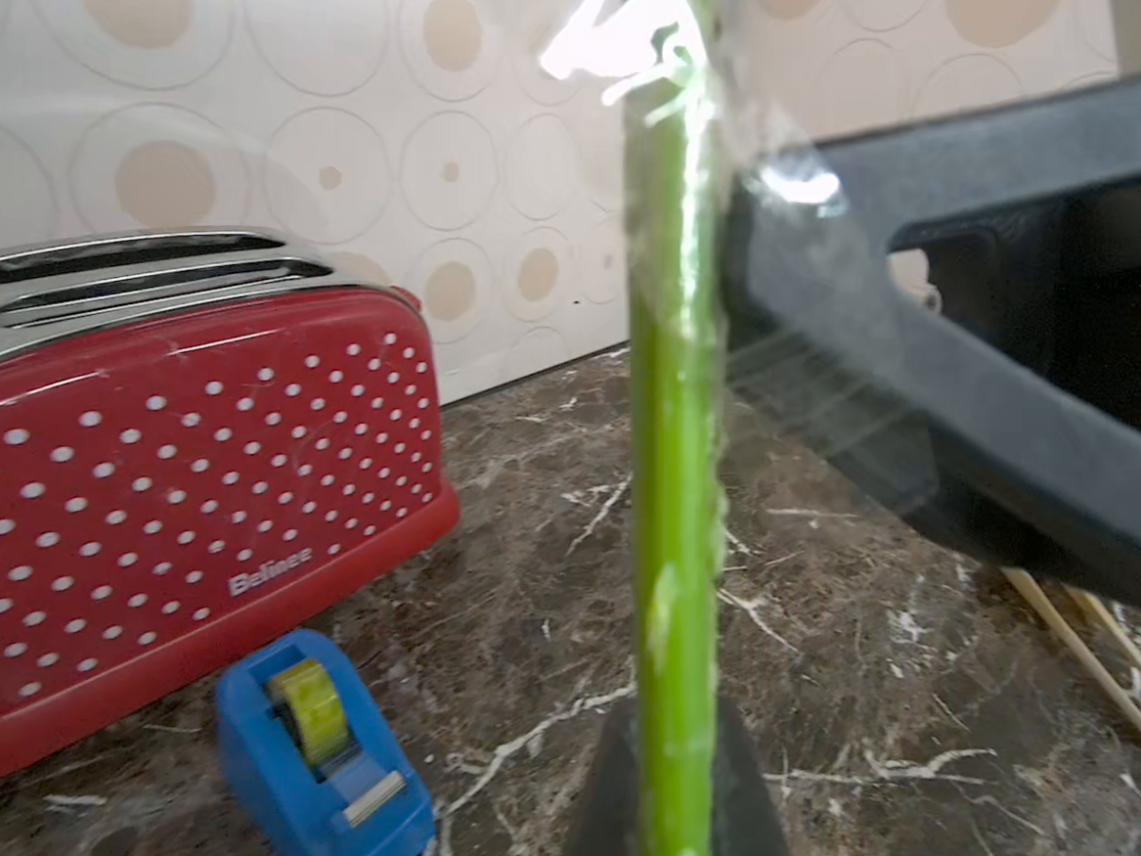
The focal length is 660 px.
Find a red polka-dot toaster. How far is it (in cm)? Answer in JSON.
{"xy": [146, 417], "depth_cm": 30.3}
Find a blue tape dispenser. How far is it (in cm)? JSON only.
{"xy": [316, 767], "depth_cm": 30.1}
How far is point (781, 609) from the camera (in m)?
0.481
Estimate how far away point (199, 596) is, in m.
0.349
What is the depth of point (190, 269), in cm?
36.5
